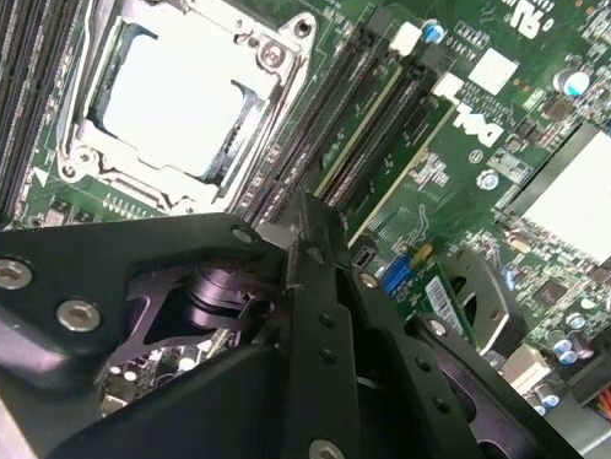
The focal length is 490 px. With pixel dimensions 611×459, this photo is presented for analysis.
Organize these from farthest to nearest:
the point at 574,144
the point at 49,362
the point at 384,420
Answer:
the point at 574,144 → the point at 384,420 → the point at 49,362

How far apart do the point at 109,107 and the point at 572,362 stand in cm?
23.5

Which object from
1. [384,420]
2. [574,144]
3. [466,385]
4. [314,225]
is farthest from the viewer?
[574,144]

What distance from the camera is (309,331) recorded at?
0.089 meters

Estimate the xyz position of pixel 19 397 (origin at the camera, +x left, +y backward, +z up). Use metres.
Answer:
(0.039, -0.063, -0.023)

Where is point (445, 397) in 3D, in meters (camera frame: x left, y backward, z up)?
(-0.026, -0.090, -0.031)

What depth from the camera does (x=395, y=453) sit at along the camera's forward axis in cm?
7.9

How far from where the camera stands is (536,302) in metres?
0.228

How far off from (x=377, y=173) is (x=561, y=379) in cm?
15.4

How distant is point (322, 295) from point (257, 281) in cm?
1.6

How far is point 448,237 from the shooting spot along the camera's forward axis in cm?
21.2

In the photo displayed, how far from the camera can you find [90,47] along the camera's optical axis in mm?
170

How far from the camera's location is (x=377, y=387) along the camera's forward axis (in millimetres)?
96

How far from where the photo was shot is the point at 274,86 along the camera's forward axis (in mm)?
177

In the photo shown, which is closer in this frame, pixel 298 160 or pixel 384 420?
pixel 384 420

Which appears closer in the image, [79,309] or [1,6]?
[79,309]

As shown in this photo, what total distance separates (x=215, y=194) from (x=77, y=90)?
0.210 feet

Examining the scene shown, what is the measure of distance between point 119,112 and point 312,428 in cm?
14.9

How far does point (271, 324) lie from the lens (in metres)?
0.102

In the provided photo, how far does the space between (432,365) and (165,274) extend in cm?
5.7

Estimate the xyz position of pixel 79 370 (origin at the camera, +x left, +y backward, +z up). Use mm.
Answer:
(32, -66, -20)

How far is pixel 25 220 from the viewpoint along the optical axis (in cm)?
20.7

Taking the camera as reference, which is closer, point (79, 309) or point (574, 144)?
point (79, 309)
